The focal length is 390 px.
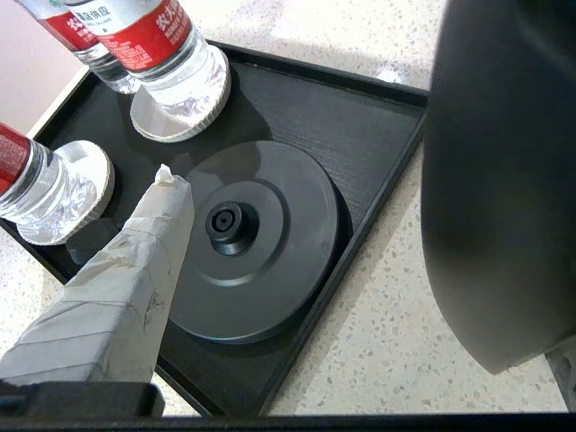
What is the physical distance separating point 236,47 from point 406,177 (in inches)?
7.63

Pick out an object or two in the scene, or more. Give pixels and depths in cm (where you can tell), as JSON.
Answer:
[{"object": "black kettle", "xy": [554, 179]}, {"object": "kettle tray", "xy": [344, 101], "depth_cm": 27.8}]

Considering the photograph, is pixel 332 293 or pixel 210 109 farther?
pixel 210 109

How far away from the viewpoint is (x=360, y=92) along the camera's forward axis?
0.276 m

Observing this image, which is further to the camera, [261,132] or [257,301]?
[261,132]

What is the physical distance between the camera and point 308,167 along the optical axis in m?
0.250

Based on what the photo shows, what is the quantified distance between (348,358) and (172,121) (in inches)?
9.09

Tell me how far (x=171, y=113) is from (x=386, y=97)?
17.3cm

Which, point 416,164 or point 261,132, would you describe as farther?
point 261,132

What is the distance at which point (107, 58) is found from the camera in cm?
34.0

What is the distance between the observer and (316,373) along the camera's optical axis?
214mm

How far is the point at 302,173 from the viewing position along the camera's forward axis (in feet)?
0.818

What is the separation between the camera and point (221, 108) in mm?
319

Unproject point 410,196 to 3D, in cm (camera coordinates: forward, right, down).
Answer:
(23.1, 7.5, -1.2)

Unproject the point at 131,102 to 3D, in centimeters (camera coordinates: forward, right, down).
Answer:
(38.1, -15.1, -11.0)

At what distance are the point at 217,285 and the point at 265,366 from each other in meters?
0.057

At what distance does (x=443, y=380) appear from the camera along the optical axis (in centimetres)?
18.7

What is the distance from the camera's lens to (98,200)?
322 mm
